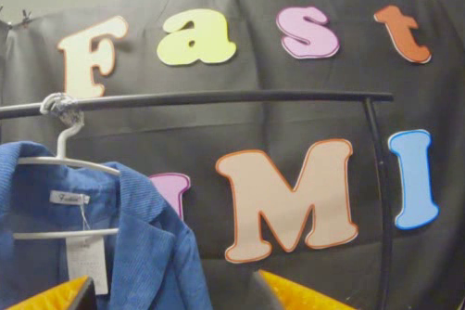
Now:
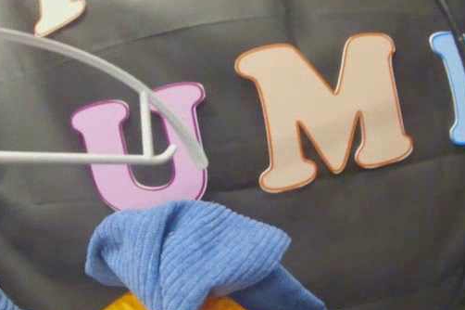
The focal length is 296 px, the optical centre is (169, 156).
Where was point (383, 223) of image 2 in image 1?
[325, 291]
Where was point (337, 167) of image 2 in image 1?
[289, 247]
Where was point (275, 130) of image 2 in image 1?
[241, 217]
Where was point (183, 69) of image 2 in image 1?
[176, 161]
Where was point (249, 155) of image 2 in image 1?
[220, 233]
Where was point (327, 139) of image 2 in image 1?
[282, 226]
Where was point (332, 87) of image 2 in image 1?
[291, 186]
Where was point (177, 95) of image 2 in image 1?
[168, 183]
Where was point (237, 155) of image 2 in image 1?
[211, 232]
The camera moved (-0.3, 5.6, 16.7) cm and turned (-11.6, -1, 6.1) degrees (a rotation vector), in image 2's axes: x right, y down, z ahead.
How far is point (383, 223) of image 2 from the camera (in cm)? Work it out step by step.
In image 1: (325, 291)
Lens distortion: too large to triangulate
Depth ≈ 46.3 cm
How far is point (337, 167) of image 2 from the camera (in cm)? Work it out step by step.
In image 1: (289, 247)
Lens distortion: too large to triangulate
Depth ≈ 48.0 cm
